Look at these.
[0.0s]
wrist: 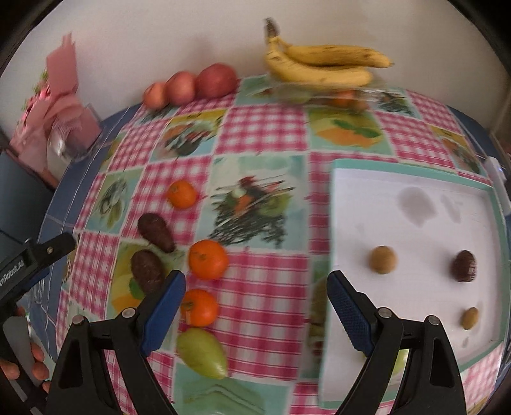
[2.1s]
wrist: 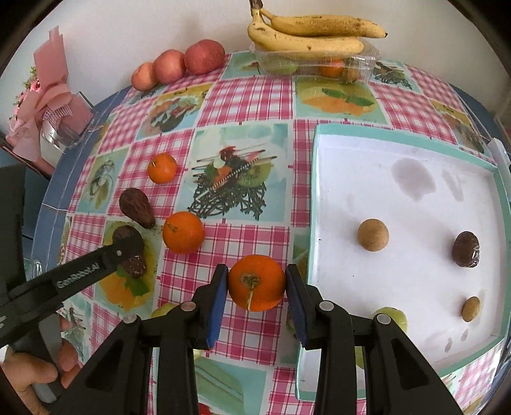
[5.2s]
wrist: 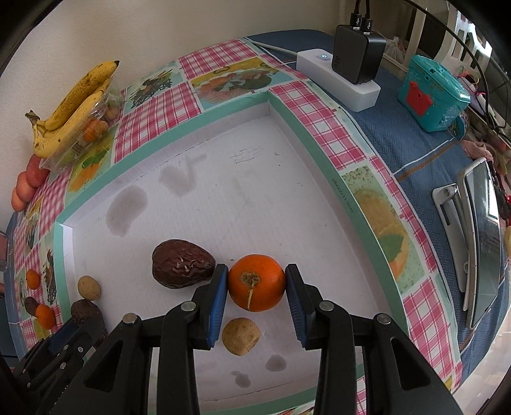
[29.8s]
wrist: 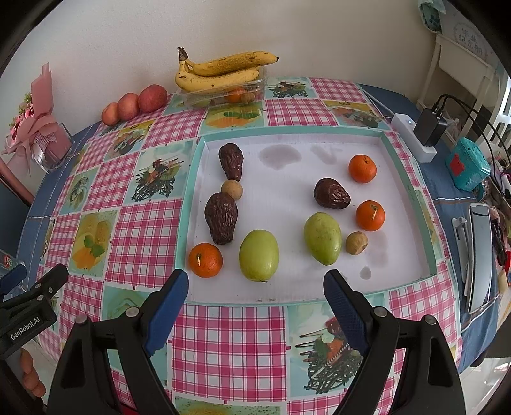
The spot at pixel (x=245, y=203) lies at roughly 243 millimetres from the camera.
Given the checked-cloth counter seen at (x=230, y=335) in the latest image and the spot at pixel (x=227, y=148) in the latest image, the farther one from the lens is the spot at pixel (x=227, y=148) in the latest image.
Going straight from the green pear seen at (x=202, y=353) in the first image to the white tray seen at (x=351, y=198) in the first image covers 206 millimetres.
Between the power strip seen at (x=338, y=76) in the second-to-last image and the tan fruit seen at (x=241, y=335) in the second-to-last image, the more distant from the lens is the power strip.
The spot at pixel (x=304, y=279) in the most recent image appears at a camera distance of 196 millimetres.
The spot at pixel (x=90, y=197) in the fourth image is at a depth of 293 millimetres.
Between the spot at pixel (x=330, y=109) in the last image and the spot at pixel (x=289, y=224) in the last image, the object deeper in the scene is the spot at pixel (x=330, y=109) in the last image.
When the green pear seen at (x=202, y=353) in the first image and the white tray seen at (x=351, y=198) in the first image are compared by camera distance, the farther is the white tray.
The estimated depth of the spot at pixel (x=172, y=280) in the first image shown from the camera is 94 millimetres.
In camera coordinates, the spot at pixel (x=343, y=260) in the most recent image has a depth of 199 millimetres.
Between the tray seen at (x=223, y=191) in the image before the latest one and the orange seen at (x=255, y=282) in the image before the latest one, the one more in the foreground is the orange.
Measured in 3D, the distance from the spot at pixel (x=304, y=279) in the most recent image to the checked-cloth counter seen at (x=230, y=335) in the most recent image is 98 millimetres.
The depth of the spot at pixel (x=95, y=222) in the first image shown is 257 millimetres.
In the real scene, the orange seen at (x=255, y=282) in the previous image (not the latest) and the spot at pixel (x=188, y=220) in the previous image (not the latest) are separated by 82 millimetres, point to point.
